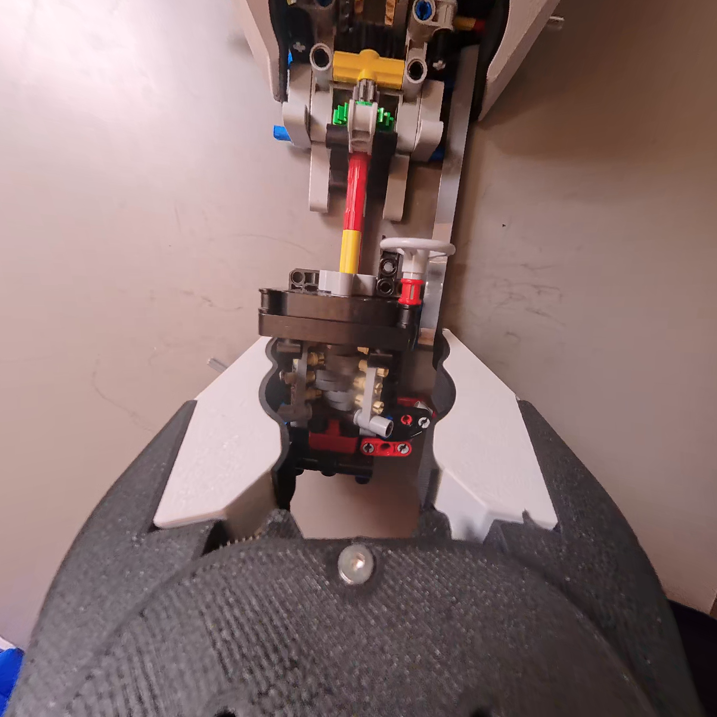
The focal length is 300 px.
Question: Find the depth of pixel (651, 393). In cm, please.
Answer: 16.2 centimeters

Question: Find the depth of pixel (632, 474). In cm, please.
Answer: 17.6 centimeters

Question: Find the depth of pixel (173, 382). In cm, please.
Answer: 16.1 centimeters

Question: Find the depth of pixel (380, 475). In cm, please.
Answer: 17.6 centimeters

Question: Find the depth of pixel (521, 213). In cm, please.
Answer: 13.8 centimeters

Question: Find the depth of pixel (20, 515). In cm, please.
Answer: 18.3 centimeters

